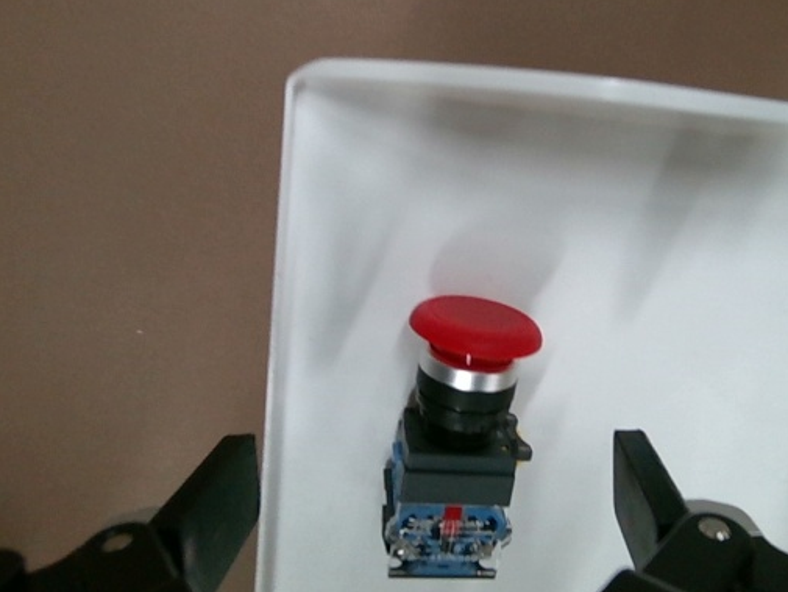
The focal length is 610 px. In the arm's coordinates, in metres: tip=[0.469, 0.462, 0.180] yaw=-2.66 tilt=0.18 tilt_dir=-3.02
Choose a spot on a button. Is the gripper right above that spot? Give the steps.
Button: at (464, 425)
Going straight down, the gripper lands at: (434, 441)
Error right in the image ~ 0.008 m
Error up in the image ~ 0.003 m
Image right, in the arm's axes = (cos(yaw), sin(yaw)) = (cos(-2.66), sin(-2.66)) = (-0.886, -0.463)
Image up, in the arm's axes = (-sin(yaw), cos(yaw)) = (0.463, -0.886)
Move = error right * image right + error up * image up = 0.008 * (-0.886, -0.463) + 0.003 * (0.463, -0.886) = (-0.006, -0.006) m
Target = tip + move = (0.469, 0.462) + (-0.006, -0.006) = (0.463, 0.456) m
Length of the move = sqrt((-0.006)**2 + (-0.006)**2) = 0.008 m
Lined up (within 0.02 m)? 0.008 < 0.02, so yes
